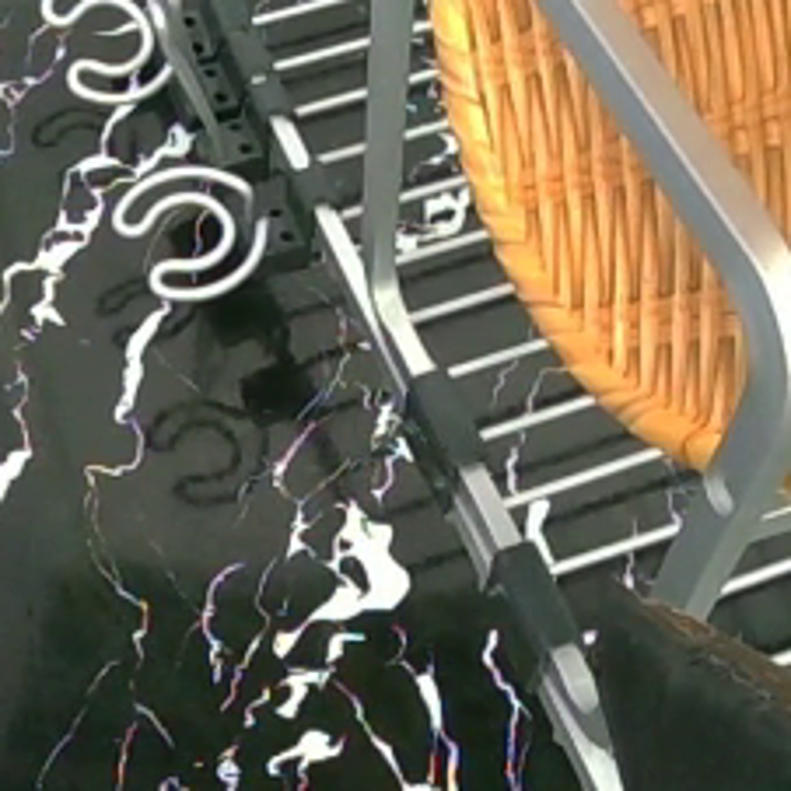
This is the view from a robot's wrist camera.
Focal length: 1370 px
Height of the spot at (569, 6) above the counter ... 24.2 cm
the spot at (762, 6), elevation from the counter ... 24.6 cm
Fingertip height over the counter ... 26.0 cm
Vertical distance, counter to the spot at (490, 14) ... 19.6 cm
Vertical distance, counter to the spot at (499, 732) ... 0.0 cm
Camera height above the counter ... 39.9 cm
